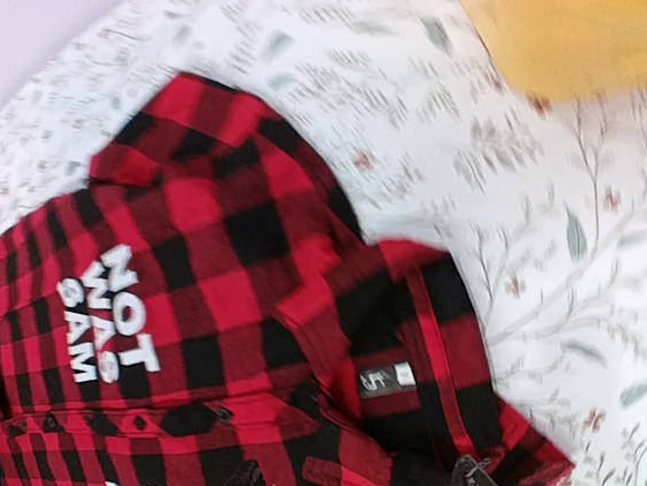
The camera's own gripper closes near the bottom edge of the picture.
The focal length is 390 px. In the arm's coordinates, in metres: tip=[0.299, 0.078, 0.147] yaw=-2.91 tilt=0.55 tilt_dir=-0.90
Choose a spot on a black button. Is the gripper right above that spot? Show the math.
Black button: at (225, 416)
Spot straight below the gripper: (415, 373)
Error right in the picture ~ -0.134 m
Error up in the picture ~ -0.036 m
Picture right, in the arm's axes = (cos(yaw), sin(yaw)) = (cos(-2.91), sin(-2.91)) = (-0.973, -0.230)
Picture up, in the arm's axes = (-sin(yaw), cos(yaw)) = (0.230, -0.973)
Move = error right * picture right + error up * picture up = -0.134 * (-0.973, -0.230) + (-0.036) * (0.230, -0.973) = (0.122, 0.066) m
New position = tip + move = (0.299, 0.078) + (0.122, 0.066) = (0.421, 0.144) m
Distance to move = sqrt(0.122**2 + 0.066**2) = 0.139 m
Lined up (within 0.02 m)? 0.139 >= 0.02, so no
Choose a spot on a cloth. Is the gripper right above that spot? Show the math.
Cloth: at (194, 316)
Spot straight below the gripper: (415, 373)
Error right in the picture ~ -0.155 m
Error up in the picture ~ 0.035 m
Picture right, in the arm's axes = (cos(yaw), sin(yaw)) = (cos(-2.91), sin(-2.91)) = (-0.973, -0.230)
Picture up, in the arm's axes = (-sin(yaw), cos(yaw)) = (0.230, -0.973)
Move = error right * picture right + error up * picture up = -0.155 * (-0.973, -0.230) + 0.035 * (0.230, -0.973) = (0.159, 0.002) m
New position = tip + move = (0.299, 0.078) + (0.159, 0.002) = (0.458, 0.080) m
Distance to move = sqrt(0.159**2 + 0.002**2) = 0.159 m
Lined up (within 0.02 m)? 0.159 >= 0.02, so no
